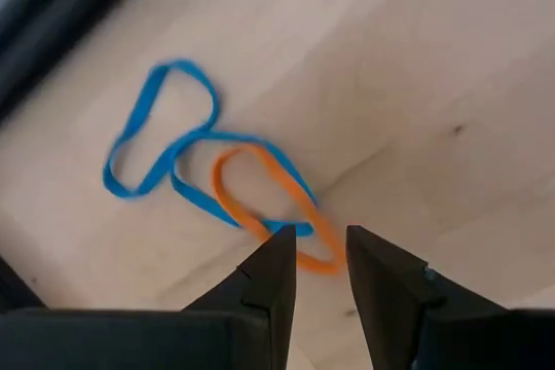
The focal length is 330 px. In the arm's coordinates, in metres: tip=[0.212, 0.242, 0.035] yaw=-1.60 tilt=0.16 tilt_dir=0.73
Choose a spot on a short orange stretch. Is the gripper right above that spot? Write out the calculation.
Short orange stretch: pixel (321, 266)
Going straight down, the gripper lands at: (323, 212)
Error right in the image: about 0.000 m
Error up in the image: about -0.026 m
Image right, in the arm's axes = (cos(yaw), sin(yaw)) = (cos(-1.60), sin(-1.60)) = (-0.029, -1.000)
Image up, in the arm's axes = (-sin(yaw), cos(yaw)) = (1.000, -0.029)
Move = error right * image right + error up * image up = 0.000 * (-0.029, -1.000) + (-0.026) * (1.000, -0.029) = (-0.026, 0.001) m
Goal = tip + move = (0.212, 0.242) + (-0.026, 0.001) = (0.186, 0.243) m
Length of the move = sqrt((-0.026)^2 + 0.001^2) = 0.026 m
Lined up (within 0.02 m)? 0.026 >= 0.02, so no
